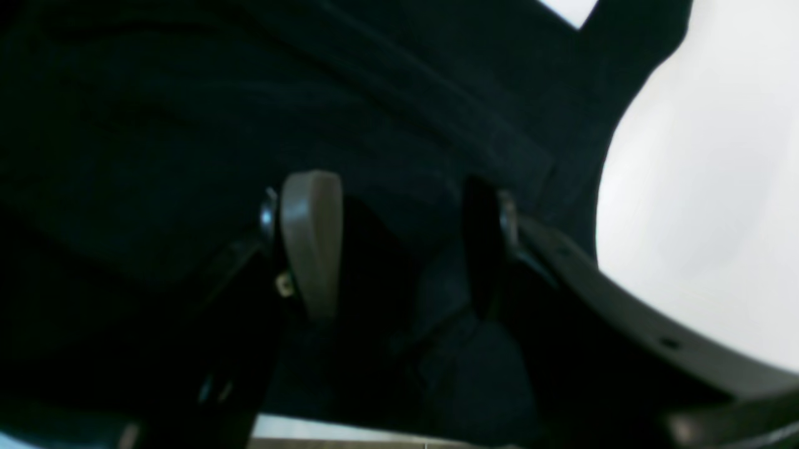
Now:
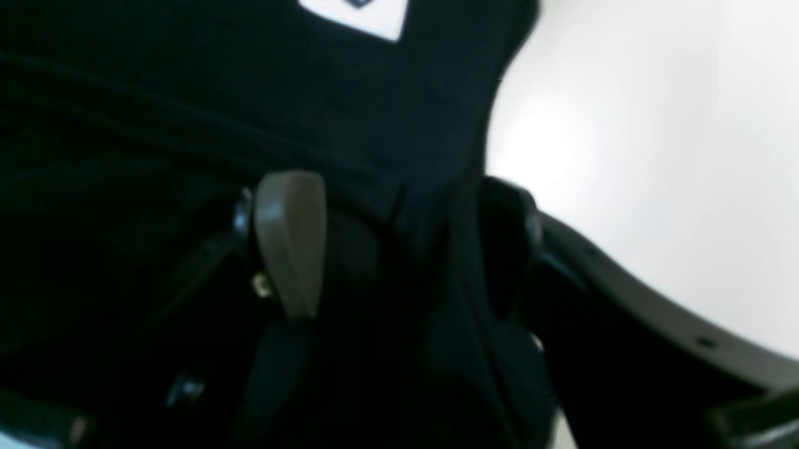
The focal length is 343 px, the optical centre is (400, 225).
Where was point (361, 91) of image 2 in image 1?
[525, 70]
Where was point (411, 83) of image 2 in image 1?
[569, 71]
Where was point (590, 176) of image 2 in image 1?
[686, 189]
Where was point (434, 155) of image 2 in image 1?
[577, 140]
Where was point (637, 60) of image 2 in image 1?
[745, 94]
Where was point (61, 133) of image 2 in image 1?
[258, 49]
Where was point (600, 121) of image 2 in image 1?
[704, 142]
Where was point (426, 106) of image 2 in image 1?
[578, 95]
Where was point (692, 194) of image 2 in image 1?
[764, 224]
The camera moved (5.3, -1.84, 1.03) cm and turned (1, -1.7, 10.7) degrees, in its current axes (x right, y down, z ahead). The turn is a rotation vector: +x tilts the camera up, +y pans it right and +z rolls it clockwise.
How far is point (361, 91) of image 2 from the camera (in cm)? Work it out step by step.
In image 1: (525, 70)
Lens distortion: small
Without the rotation = (525, 70) rotated by (-1, 1.7, -10.7) degrees = (505, 54)
Shift in x = 505 − 361 = 144 px
Pixels from centre = 505 − 400 = 105 px
Depth = (focal length × move right − pixels from centre × move ahead) / shift = (343 × 5.3 − 105 × 1.03) / 144 = (1817.9 − 108.15) / 144 = 1709.75 / 144 = 11.9 cm
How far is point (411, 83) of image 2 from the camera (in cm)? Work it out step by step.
In image 1: (569, 71)
Lens distortion: small
Without the rotation = (569, 71) rotated by (-1, 1.7, -10.7) degrees = (549, 46)
Shift in x = 549 − 411 = 138 px
Pixels from centre = 549 − 400 = 149 px
Depth = (focal length × move right − pixels from centre × move ahead) / shift = (343 × 5.3 − 149 × 1.03) / 138 = (1817.9 − 153.47) / 138 = 1664.43 / 138 = 12.1 cm
